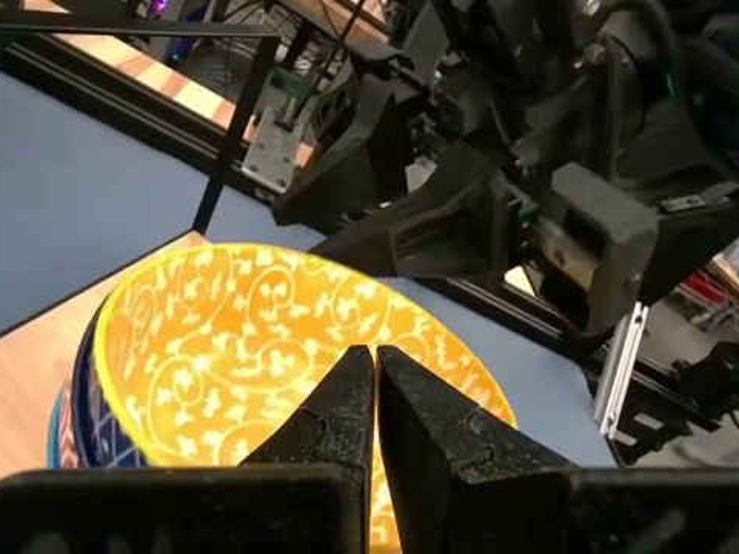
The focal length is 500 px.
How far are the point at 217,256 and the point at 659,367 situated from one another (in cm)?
72.9

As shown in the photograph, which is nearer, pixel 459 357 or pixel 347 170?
pixel 459 357

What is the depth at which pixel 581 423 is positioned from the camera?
0.523 m

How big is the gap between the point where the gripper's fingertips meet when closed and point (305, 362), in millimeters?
85

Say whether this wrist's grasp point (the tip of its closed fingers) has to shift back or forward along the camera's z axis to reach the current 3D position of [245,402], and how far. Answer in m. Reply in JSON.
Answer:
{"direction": "forward", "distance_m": 0.062}

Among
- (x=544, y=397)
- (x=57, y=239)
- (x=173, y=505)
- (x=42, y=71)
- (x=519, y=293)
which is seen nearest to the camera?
(x=173, y=505)

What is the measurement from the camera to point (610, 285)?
0.164m

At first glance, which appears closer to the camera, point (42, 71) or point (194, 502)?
point (194, 502)

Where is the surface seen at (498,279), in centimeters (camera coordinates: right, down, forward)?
(5.1, 0.1, 20.6)

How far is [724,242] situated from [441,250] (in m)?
0.468

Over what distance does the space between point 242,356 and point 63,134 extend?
327 mm

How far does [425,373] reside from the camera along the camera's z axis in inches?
3.57

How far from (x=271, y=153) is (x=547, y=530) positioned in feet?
1.692

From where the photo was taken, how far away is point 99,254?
1.051ft

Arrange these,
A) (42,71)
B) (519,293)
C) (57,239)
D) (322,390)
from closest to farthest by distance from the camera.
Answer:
(322,390), (57,239), (42,71), (519,293)

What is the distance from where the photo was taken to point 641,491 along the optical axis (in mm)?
37

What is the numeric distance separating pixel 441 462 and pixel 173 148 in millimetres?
452

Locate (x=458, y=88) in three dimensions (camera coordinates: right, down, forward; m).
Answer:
(0.036, -0.077, 0.208)

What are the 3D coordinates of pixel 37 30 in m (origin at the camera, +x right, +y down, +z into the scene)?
(-0.090, -0.067, 0.127)

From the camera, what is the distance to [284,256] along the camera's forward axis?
7.05 inches

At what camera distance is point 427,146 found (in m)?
0.239

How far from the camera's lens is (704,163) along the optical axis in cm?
21.4

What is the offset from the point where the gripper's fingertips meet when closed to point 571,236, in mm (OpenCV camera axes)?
(66, -34, 61)

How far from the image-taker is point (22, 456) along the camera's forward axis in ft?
0.567

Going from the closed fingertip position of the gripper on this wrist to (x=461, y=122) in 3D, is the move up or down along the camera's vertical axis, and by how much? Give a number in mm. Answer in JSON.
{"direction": "up", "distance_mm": 83}

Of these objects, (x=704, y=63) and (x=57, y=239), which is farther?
(x=57, y=239)

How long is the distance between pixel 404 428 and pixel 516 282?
1.959ft
